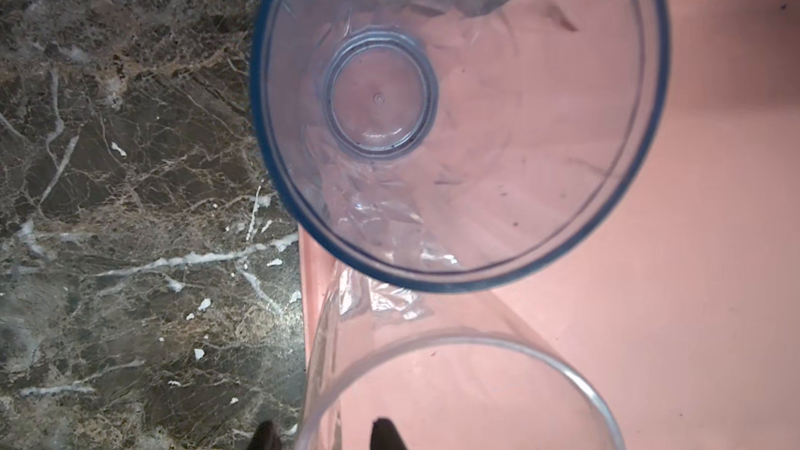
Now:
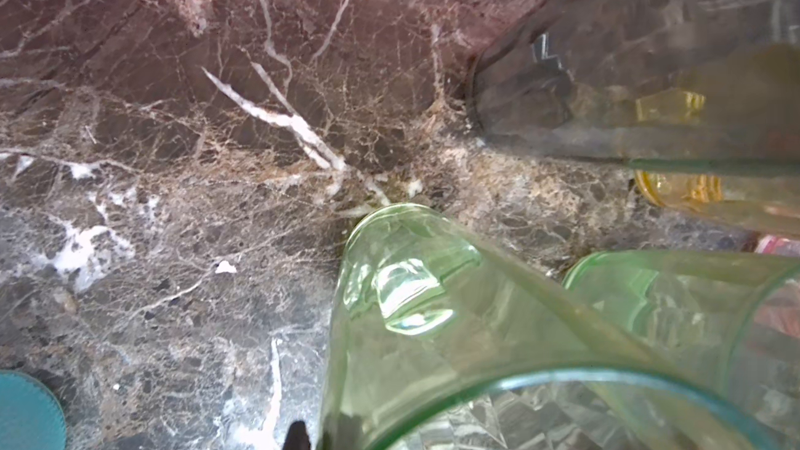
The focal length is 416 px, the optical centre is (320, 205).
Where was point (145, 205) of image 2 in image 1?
out of view
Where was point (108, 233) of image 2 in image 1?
out of view
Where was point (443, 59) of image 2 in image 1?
out of view
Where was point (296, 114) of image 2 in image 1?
out of view
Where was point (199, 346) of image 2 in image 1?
out of view
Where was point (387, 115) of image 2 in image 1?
out of view
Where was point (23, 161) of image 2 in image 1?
out of view
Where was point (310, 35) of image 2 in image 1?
out of view
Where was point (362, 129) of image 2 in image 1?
out of view
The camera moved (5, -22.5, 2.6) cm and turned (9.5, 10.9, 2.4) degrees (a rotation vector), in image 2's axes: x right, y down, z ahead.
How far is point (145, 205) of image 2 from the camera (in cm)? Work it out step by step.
In image 1: out of view, so can't triangulate
Depth by eye ≈ 19.0 cm
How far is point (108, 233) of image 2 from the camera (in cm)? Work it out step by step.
In image 1: out of view, so can't triangulate
Depth by eye ≈ 18.8 cm
